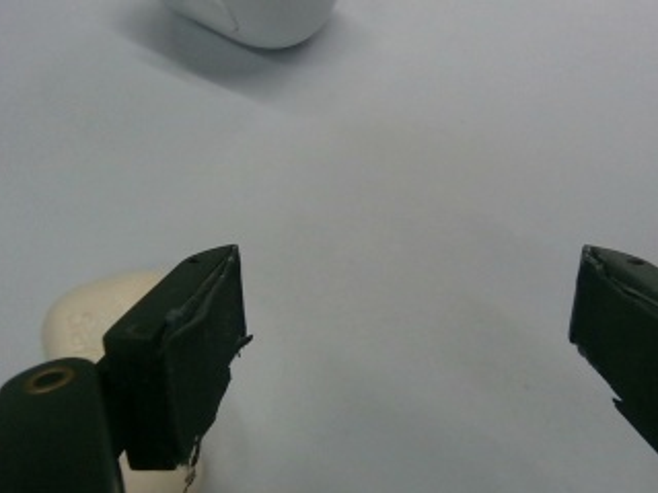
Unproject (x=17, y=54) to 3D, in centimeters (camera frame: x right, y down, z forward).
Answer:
(-18.8, -11.7, 28.8)

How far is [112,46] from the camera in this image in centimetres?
28.7

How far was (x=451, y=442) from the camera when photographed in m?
0.169

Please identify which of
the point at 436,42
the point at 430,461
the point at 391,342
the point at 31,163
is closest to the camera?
the point at 430,461

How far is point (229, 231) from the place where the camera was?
0.219 m

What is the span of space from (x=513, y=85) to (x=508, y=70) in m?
0.012

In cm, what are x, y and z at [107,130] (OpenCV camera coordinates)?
(-12.0, -6.3, 25.4)

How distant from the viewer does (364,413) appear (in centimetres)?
17.7

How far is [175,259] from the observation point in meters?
0.214

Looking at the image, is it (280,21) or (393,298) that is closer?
(393,298)

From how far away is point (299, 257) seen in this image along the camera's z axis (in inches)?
8.28

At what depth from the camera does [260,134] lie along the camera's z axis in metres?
0.246

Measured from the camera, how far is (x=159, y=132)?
25.1cm

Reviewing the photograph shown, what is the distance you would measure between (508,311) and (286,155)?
0.445ft

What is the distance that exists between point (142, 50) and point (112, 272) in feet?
0.494

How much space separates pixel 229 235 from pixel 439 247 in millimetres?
100

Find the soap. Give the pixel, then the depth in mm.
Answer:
(89, 313), 172 mm

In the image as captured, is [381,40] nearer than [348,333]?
No
